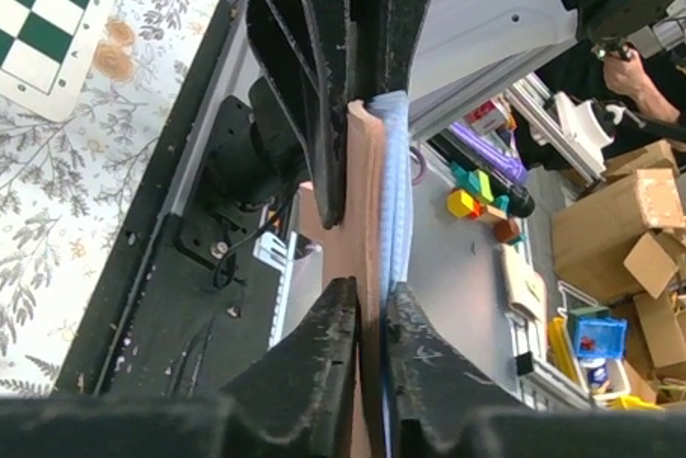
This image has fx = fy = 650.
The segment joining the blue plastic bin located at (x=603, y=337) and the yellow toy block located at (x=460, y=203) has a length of 2285 mm.
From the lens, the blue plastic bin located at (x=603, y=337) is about 2922 mm away.
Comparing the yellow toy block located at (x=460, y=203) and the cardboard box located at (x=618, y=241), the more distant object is the cardboard box.
